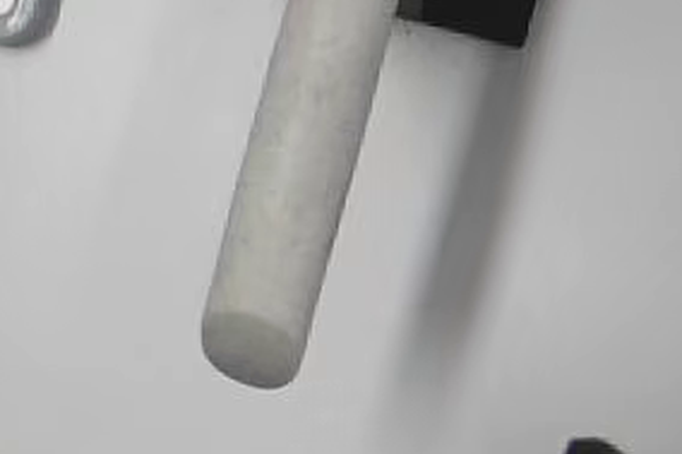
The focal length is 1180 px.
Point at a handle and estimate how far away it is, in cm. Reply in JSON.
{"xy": [332, 37], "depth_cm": 19.0}
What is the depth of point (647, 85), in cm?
32.6
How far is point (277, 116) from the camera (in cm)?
19.1
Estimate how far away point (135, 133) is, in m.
0.342
